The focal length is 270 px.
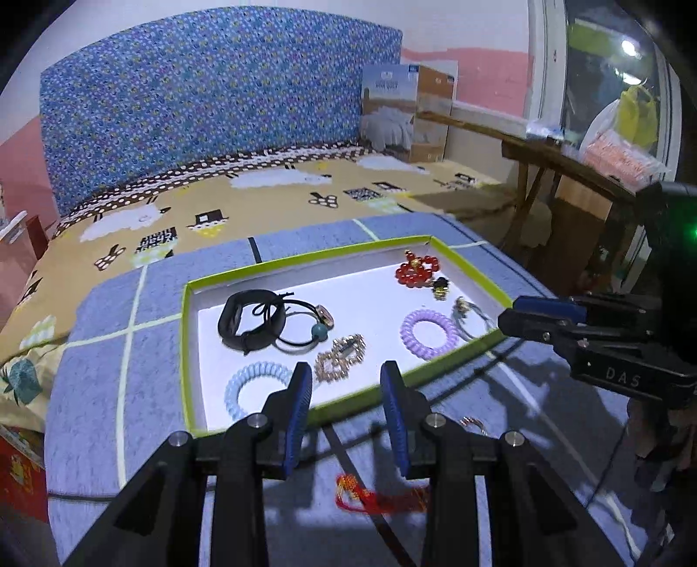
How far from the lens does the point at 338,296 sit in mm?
260

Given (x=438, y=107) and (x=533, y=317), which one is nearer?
(x=533, y=317)

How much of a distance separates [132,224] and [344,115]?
3.909 feet

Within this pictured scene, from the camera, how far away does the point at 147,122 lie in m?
0.733

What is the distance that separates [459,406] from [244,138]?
4.410 feet

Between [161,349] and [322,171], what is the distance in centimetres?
89.5

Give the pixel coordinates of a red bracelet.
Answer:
(375, 497)

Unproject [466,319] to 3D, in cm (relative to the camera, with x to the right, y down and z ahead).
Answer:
(12.0, 1.9, 24.5)

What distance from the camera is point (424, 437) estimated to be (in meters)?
0.071

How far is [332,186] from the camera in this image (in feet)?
2.498

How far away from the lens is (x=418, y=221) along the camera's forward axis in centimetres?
41.2

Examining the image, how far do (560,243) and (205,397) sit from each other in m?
1.349

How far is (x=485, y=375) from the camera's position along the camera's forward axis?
0.638 ft

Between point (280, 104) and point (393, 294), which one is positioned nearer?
point (393, 294)

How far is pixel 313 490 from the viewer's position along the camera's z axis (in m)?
0.127

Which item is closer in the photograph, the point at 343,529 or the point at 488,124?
the point at 343,529

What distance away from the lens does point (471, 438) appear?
7.0 centimetres

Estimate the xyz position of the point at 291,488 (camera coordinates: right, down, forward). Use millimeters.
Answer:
(-31, 110, 127)
